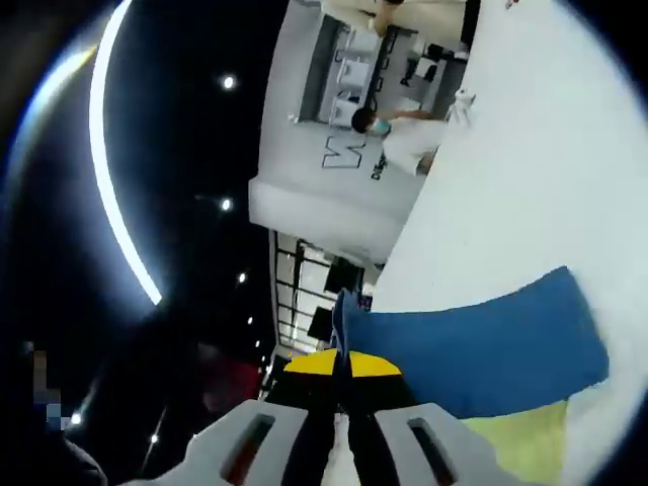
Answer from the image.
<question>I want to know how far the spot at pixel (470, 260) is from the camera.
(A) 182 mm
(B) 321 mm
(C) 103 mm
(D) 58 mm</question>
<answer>B</answer>
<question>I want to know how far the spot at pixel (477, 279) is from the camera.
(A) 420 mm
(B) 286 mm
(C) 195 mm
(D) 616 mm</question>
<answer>B</answer>
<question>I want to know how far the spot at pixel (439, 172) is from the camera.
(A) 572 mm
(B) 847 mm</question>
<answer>A</answer>
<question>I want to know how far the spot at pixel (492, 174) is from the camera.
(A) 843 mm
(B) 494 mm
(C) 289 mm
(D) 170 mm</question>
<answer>C</answer>
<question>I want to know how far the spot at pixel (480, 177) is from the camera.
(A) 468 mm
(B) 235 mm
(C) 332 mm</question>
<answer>C</answer>
